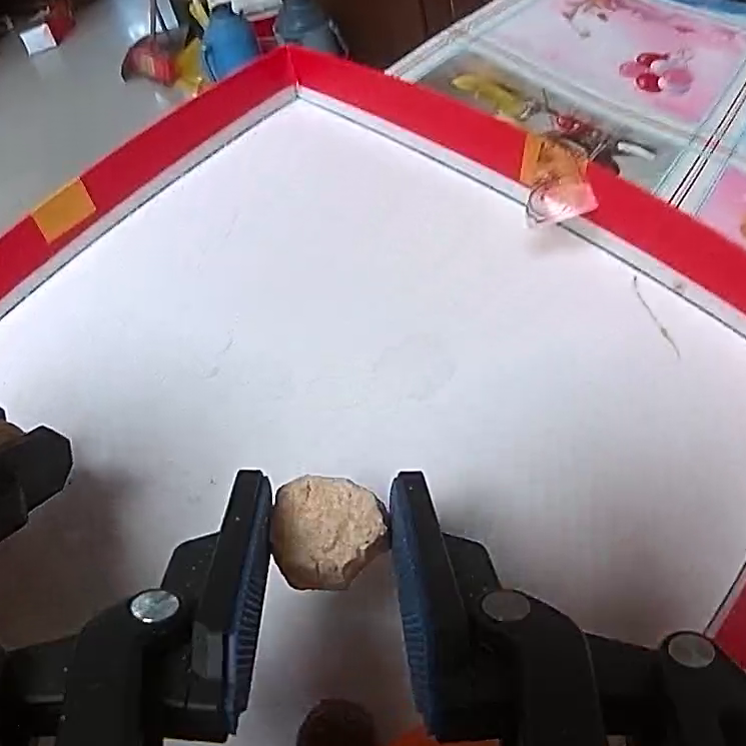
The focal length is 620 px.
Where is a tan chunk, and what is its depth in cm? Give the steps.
Position in the image: (327, 526)
Endpoints: (327, 589), (330, 477)
Span in pixels = sqrt((330 - 327)^2 + (589 - 477)^2) = 112 px
Real span ≈ 2.2 cm
Distance = focal length * real span / span in pixels = 620 * 2.2 / 112 = 12.2 cm
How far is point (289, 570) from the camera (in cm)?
11.2
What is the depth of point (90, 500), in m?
0.171
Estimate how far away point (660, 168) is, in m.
0.225
